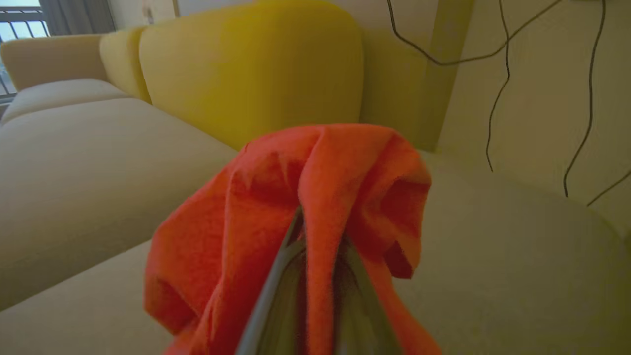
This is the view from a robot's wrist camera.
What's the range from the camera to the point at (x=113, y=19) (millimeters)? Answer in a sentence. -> In camera coordinates, the point at (x=113, y=19) has a depth of 2108 mm.
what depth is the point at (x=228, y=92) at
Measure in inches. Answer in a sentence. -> In this image, the depth of the point at (x=228, y=92) is roughly 24.4 in.
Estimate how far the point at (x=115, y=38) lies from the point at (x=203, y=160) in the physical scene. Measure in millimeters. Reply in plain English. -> Straight-line distance, the point at (x=203, y=160) to the point at (x=115, y=38): 1290 mm.
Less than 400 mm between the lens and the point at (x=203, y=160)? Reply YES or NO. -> NO
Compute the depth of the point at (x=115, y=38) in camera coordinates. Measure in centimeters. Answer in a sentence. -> The point at (x=115, y=38) appears at a camera distance of 126.3 cm.
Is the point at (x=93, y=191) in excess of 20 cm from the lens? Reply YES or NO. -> YES
